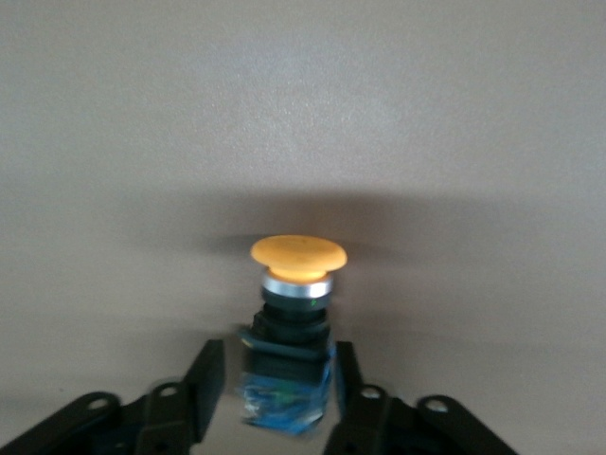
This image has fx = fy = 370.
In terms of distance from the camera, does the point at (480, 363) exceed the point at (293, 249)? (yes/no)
yes
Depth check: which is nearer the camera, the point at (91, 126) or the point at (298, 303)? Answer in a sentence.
The point at (298, 303) is the nearer one.
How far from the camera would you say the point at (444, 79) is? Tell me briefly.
Depth: 6.0 in.
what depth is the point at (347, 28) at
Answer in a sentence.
Its depth is about 6.0 in.
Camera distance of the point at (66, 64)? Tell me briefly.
Depth: 6.3 in.
